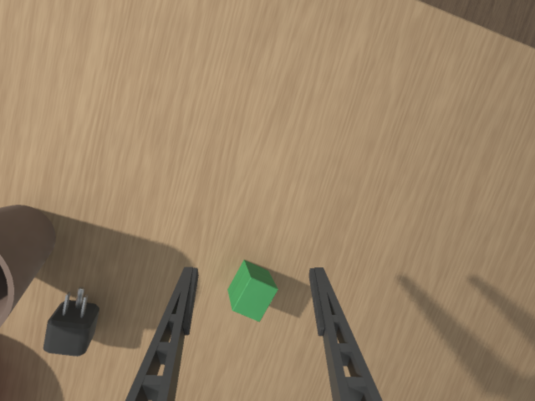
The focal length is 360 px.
In gripper-forward terms, how far away is the plug from the tips?
(A) 2.0 inches (B) 0.9 inches
A
Tell me whether the spot at [304, 68] is left or right of the end effector.
(A) right (B) left
A
How much lateral travel brings the tool tip in line with the spot at [394, 32]?
(A) 4.5 inches left (B) 4.5 inches right
B
How far am I from the spot at [98, 310], measured at the fingertips?
(A) 7.8 inches (B) 3.7 inches
A
